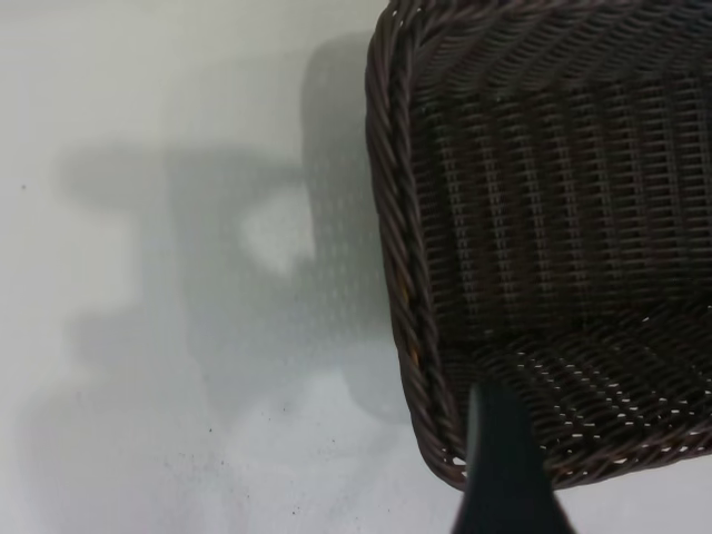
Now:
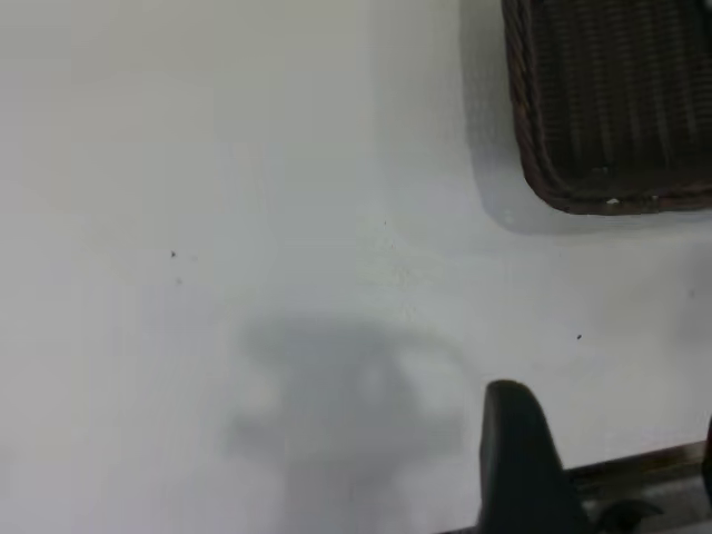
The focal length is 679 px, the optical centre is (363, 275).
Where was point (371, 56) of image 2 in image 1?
[174, 175]
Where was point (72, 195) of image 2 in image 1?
out of view
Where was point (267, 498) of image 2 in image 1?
out of view
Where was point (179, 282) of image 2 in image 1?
out of view
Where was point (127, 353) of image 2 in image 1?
out of view
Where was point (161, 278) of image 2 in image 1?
out of view
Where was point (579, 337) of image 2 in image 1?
out of view
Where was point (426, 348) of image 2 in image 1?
out of view
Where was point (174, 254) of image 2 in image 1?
out of view
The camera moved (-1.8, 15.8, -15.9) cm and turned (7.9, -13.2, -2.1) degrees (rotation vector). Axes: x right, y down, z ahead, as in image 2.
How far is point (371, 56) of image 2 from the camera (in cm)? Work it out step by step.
In image 1: (174, 175)
Lens distortion: small
Without the rotation = (174, 175) rotated by (-7.9, 13.2, 2.1) degrees = (338, 268)
Shift in y = 268 - 56 = 212 px
Pixels from centre = 268 - 275 = -7 px
Depth = (focal length * move down - pixels from centre * move ahead) / shift = (679 * 15.8 - (-7) * (-15.9)) / 212 = (10728.2 - 111.3) / 212 = 10616.9 / 212 = 50.1 cm
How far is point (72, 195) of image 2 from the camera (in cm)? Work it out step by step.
In image 1: out of view, so can't triangulate
Depth ≈ 49.1 cm
